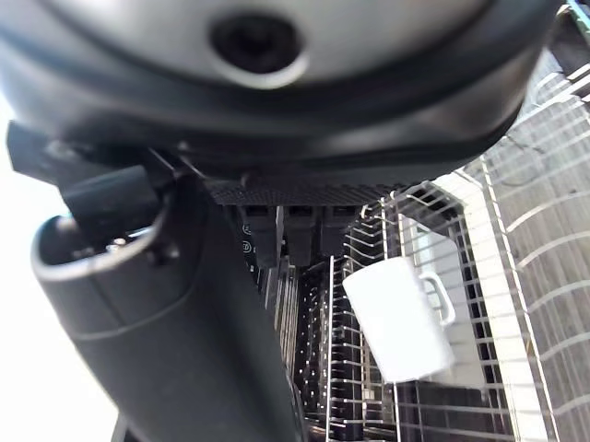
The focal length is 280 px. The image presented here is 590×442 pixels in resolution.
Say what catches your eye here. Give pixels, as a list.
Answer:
- white mug [401,317]

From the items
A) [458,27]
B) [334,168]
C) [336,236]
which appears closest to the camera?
[458,27]

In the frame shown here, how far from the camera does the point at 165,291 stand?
0.165 feet

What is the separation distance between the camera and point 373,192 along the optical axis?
0.077 m

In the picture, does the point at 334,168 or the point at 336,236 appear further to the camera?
the point at 336,236

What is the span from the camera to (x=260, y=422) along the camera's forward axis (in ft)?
0.241

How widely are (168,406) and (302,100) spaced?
0.066 meters

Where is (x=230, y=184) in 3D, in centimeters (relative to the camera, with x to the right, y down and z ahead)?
(-1.6, -1.2, 6.8)

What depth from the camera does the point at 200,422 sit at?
0.063 meters

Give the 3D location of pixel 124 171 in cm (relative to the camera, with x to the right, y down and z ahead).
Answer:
(-3.0, -1.1, 5.0)

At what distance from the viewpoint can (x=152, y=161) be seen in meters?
0.054

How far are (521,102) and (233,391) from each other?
0.089 metres

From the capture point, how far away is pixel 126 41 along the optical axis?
0.127 feet

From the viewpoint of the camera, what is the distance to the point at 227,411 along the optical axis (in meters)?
0.065

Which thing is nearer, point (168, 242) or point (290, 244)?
point (168, 242)

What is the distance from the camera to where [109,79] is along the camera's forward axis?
42 millimetres

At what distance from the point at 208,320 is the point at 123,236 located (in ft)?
0.077

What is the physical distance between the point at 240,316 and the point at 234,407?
2.2 cm
